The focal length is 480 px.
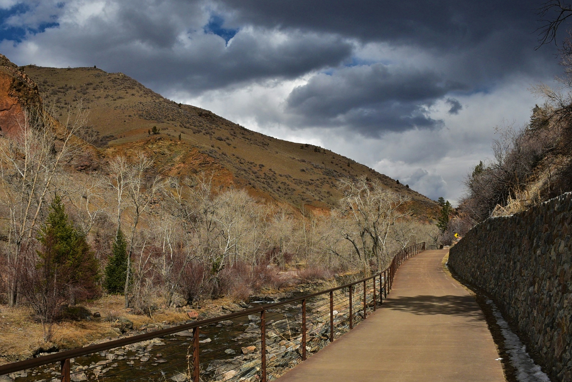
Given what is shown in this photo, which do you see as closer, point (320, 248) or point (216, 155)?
point (320, 248)

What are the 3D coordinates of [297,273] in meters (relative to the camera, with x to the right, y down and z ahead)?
(1.00, 7.74, 45.46)

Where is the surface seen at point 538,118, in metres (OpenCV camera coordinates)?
(12.05, -3.44, 24.12)

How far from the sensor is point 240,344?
19.1 meters

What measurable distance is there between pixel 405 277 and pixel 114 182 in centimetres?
4000

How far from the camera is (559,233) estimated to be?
8.43m

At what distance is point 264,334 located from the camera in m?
7.48

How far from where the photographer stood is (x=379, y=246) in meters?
40.0

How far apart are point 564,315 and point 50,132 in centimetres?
3254

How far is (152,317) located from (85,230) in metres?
12.6

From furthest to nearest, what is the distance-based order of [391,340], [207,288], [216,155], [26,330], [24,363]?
[216,155] → [207,288] → [26,330] → [391,340] → [24,363]

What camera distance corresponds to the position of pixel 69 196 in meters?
34.9

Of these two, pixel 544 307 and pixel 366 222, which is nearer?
pixel 544 307

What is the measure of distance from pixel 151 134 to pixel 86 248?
51.6 meters

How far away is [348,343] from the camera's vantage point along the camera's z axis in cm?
1074

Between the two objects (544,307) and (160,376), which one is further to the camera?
(160,376)

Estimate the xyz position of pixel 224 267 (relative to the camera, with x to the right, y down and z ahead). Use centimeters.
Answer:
(-452, 562, 3494)

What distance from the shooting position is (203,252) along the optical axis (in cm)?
3137

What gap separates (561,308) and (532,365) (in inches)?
49.4

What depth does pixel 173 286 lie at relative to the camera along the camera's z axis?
91.7 feet

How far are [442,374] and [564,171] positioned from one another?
1012 centimetres

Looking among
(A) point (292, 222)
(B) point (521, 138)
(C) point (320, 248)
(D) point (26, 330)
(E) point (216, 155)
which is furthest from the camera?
(E) point (216, 155)

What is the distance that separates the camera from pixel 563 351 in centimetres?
704
